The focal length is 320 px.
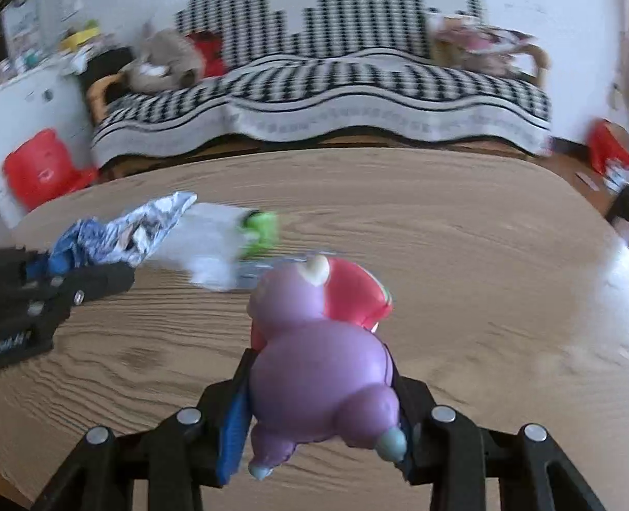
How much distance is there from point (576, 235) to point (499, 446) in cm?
38.1

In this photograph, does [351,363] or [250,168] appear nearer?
[351,363]

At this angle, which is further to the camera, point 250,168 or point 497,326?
point 250,168

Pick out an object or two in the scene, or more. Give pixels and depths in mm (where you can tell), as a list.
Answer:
- white cabinet (6, 111)
- soft toy (165, 60): 1064 mm

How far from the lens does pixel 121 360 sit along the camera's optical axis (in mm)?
234

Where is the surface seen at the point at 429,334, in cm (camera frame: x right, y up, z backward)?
(9.1, -6.1, -23.1)

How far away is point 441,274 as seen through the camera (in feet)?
0.91

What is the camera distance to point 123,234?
6.19 inches

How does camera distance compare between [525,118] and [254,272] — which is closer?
[254,272]

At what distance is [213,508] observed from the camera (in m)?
0.14

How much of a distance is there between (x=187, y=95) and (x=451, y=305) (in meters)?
1.05

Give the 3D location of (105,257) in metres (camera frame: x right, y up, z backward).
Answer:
(-0.116, 0.001, -0.148)

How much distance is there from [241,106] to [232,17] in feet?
2.37

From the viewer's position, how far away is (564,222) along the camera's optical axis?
1.055 ft

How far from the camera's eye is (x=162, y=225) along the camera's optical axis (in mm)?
169

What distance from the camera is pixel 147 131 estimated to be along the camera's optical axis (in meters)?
0.93

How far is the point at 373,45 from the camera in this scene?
1.13 metres

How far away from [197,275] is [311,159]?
0.982 feet
